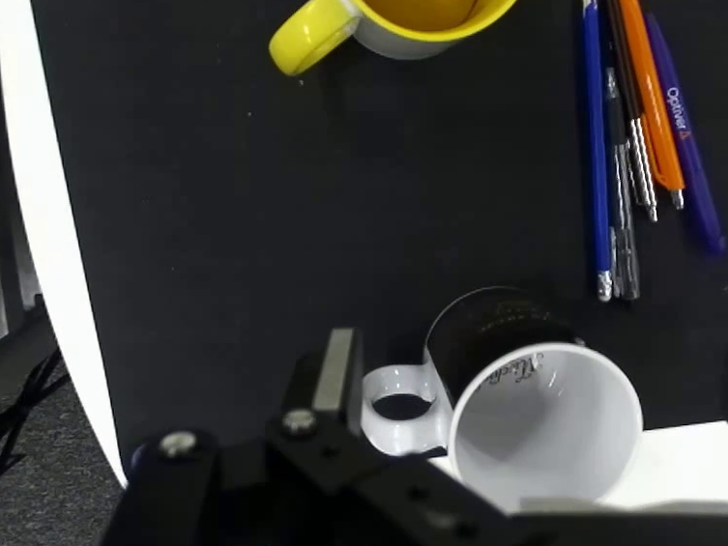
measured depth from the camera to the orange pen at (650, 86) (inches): 13
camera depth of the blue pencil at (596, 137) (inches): 14
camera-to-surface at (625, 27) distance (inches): 13
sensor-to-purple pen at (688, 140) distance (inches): 14
